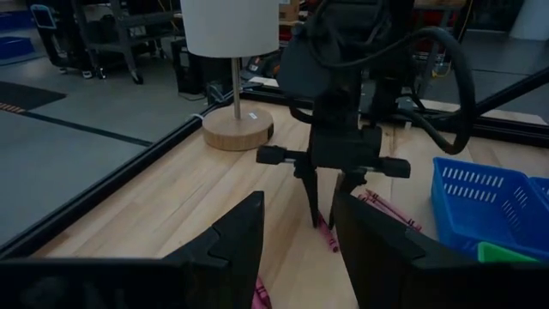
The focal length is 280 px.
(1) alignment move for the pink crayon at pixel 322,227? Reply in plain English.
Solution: Correction is 49 mm right and 152 mm down.
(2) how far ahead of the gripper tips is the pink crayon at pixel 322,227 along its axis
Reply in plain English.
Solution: Estimated 211 mm.
